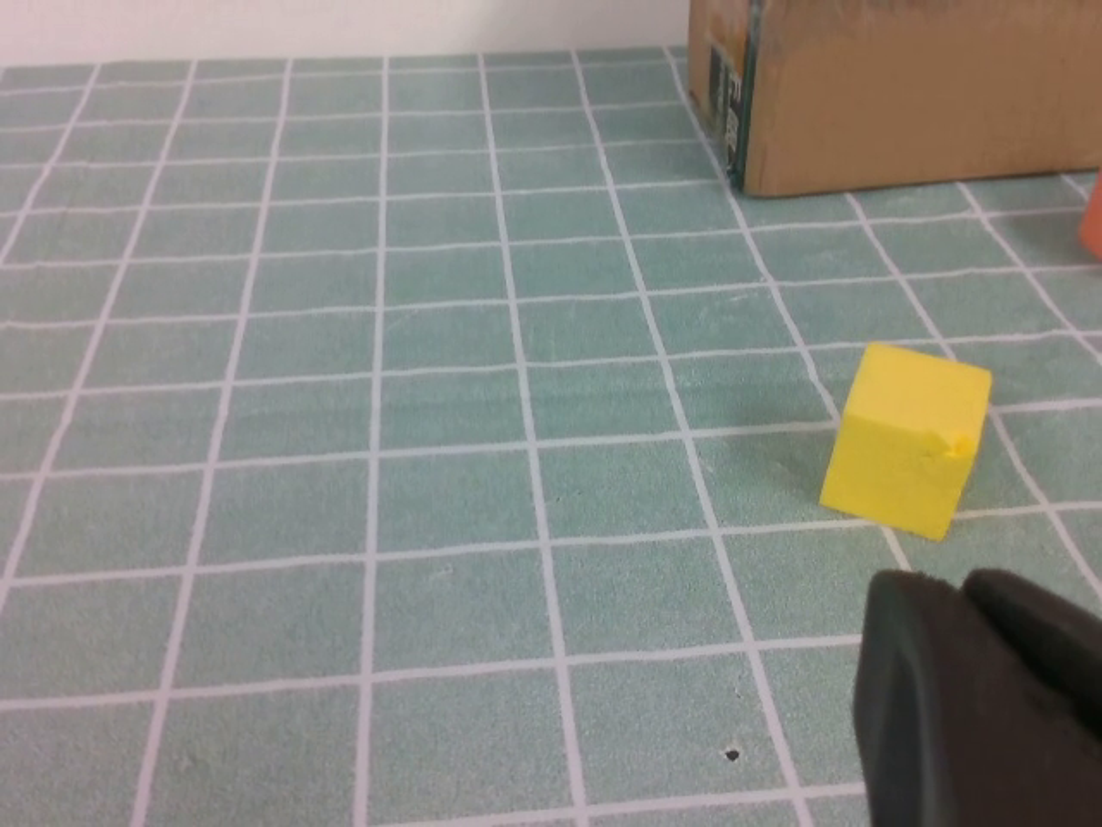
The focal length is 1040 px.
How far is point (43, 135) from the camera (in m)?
0.487
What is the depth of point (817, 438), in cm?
32.4
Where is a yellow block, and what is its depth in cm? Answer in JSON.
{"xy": [916, 405], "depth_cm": 28.1}
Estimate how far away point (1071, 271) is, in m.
0.392
